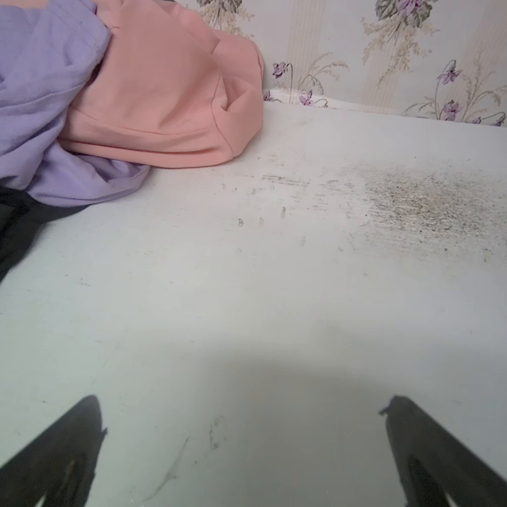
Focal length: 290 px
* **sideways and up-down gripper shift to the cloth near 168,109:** 5.8 cm left, 7.2 cm up.
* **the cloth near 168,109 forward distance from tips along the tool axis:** 20.4 cm.
